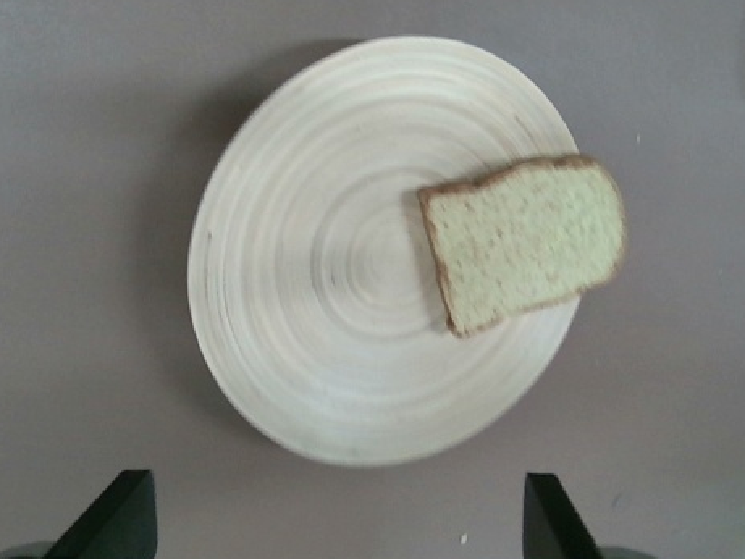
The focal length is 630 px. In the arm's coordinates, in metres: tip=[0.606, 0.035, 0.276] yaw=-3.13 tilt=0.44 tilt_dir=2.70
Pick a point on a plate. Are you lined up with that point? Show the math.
Plate: at (325, 285)
Where the gripper would land: (204, 277)
Error right in the picture ≈ 0.086 m
Error up in the picture ≈ -0.025 m
Picture right, in the arm's axes = (cos(yaw), sin(yaw)) = (cos(-3.13), sin(-3.13)) = (-1.000, -0.012)
Picture up, in the arm's axes = (-sin(yaw), cos(yaw)) = (0.012, -1.000)
Move = error right * picture right + error up * picture up = 0.086 * (-1.000, -0.012) + (-0.025) * (0.012, -1.000) = (-0.086, 0.024) m
Goal = tip + move = (0.606, 0.035) + (-0.086, 0.024) = (0.520, 0.059) m
Length of the move = sqrt((-0.086)^2 + 0.024^2) = 0.089 m
Lined up (within 0.02 m)? 0.089 >= 0.02, so no
